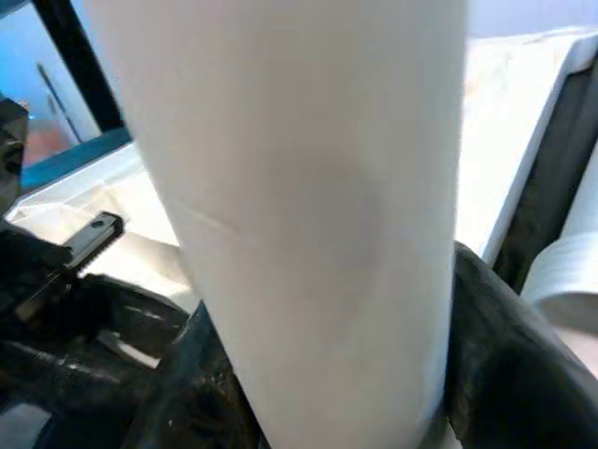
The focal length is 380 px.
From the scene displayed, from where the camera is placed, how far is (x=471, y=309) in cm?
6.1

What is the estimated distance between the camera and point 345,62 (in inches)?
1.95

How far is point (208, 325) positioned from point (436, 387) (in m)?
0.039

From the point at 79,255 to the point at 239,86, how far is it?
13.8 cm

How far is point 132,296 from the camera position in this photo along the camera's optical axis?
0.146 meters

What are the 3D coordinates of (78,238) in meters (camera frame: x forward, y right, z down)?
(0.168, -0.096, 0.009)

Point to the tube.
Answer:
[308, 187]

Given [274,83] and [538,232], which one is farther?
[538,232]

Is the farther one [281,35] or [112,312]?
[112,312]

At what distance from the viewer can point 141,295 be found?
14.7cm

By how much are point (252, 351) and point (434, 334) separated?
0.028 meters

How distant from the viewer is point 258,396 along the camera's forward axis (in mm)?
60

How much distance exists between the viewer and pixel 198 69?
1.98 inches

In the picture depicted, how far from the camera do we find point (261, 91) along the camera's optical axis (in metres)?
0.051

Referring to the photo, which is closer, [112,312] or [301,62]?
[301,62]

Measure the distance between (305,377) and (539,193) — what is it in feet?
0.741

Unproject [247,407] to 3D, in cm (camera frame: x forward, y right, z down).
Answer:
(6.1, -0.8, 3.0)

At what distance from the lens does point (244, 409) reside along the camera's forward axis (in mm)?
60
